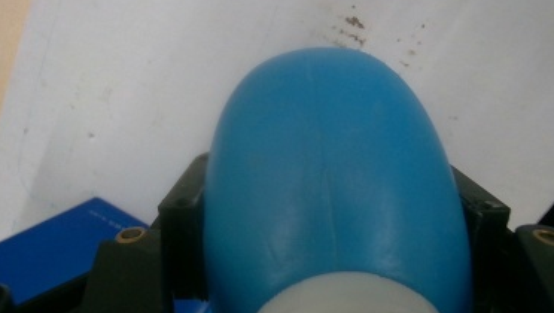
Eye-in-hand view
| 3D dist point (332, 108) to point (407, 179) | 2 centimetres |
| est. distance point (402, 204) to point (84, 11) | 33 centimetres |
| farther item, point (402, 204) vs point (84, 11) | Point (84, 11) |
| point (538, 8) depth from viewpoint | 25 centimetres |
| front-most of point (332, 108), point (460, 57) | Point (332, 108) |
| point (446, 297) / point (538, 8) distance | 29 centimetres |
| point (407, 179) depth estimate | 7 centimetres |
